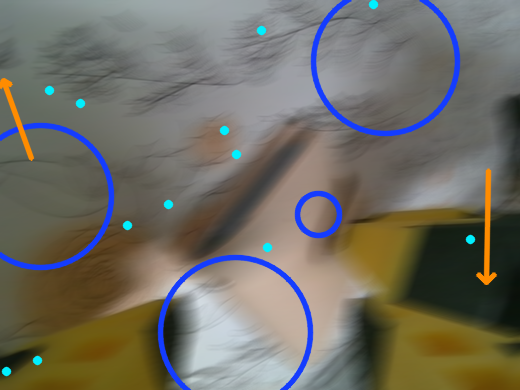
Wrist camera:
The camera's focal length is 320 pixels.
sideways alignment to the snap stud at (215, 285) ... 1.9 centimetres left.
